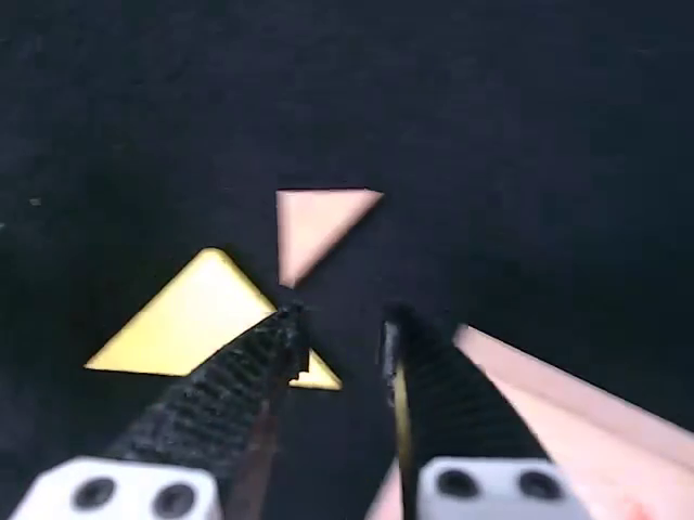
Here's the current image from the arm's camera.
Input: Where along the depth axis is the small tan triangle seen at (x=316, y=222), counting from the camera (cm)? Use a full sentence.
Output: In this image, the depth of the small tan triangle seen at (x=316, y=222) is roughly 19.4 cm.
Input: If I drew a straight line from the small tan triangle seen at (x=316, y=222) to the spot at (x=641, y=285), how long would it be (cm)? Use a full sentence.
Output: The distance from the small tan triangle seen at (x=316, y=222) to the spot at (x=641, y=285) is 12.4 cm.
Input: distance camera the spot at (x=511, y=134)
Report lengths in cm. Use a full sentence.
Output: Along the camera's viewing axis, the spot at (x=511, y=134) is 18.5 cm out.
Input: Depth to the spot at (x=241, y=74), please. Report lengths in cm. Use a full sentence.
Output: The estimated depth of the spot at (x=241, y=74) from the camera is 19.4 cm.
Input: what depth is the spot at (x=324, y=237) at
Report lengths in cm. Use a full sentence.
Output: From the look of it, the spot at (x=324, y=237) is 19.4 cm from the camera.
